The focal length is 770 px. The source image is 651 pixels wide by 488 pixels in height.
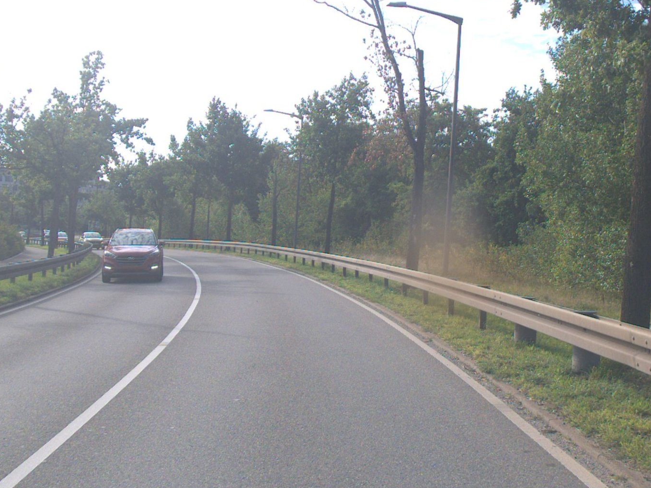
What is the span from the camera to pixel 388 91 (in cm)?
2012

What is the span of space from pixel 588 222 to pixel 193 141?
38.0 m

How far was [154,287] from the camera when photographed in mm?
23742

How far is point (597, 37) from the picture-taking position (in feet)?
28.3

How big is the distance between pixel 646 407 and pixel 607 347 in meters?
0.61

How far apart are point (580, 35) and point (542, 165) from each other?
462 inches

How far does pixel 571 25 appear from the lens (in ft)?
27.5

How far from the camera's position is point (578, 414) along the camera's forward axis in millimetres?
6066

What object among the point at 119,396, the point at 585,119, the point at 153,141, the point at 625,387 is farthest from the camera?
the point at 153,141

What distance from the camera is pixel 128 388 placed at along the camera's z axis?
7985mm

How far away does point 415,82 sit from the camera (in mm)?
19202

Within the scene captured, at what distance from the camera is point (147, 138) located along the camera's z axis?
40.3 metres

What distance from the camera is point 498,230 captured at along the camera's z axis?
44.2m

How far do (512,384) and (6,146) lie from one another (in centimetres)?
2496

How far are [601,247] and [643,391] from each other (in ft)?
41.8

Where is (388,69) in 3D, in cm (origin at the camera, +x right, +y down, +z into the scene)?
(162, -424, 1961)

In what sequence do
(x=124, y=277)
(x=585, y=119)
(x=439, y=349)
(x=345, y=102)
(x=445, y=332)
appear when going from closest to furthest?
(x=439, y=349) → (x=445, y=332) → (x=585, y=119) → (x=124, y=277) → (x=345, y=102)

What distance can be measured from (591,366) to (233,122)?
159 feet

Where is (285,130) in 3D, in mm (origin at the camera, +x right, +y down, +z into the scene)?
(-1700, -4614, 32845)

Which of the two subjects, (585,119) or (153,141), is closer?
(585,119)

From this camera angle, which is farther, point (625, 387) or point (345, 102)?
point (345, 102)

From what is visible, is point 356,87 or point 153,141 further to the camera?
point 153,141

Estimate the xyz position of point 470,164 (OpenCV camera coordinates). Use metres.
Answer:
(10.21, -5.37, 53.97)
